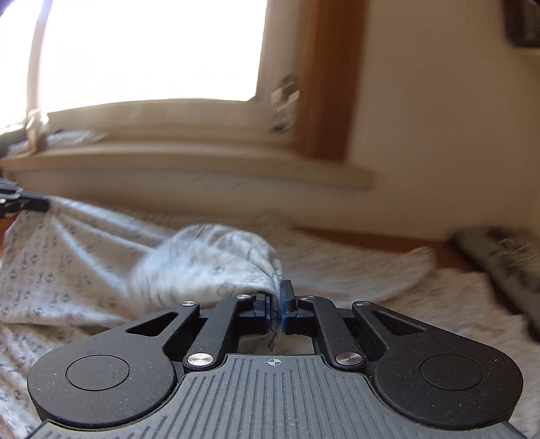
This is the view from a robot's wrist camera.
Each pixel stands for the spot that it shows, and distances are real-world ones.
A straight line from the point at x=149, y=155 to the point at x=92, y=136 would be 201 millimeters long.
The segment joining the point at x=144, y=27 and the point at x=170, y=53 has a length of 95 millimeters.
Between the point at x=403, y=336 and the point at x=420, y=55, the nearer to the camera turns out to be the point at x=403, y=336.
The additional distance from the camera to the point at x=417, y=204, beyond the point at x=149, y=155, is 82 millimeters.
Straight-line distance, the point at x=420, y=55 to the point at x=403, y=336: 418 millimeters.
